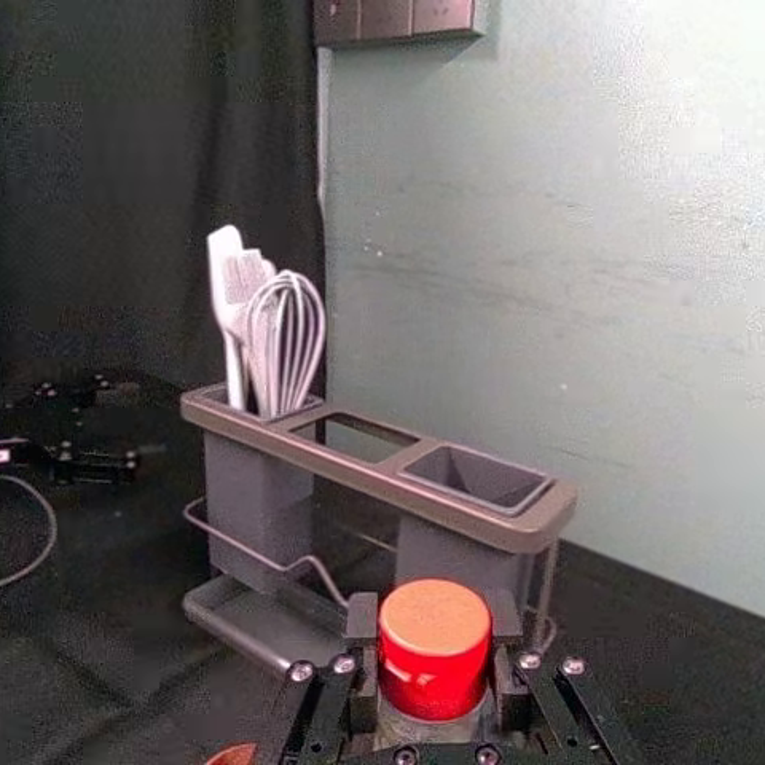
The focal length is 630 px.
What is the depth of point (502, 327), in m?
0.874
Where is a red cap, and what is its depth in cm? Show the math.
Position in the image: (434, 638)
Opposite edges: (435, 579), (435, 721)
Size in pixels = 721 - 579 = 142 px
Actual size ≈ 2.7 cm
Depth = focal length × actual size / size in pixels = 630 × 2.7 / 142 = 12.0 cm
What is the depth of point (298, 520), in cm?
39.9
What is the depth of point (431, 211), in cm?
90.2
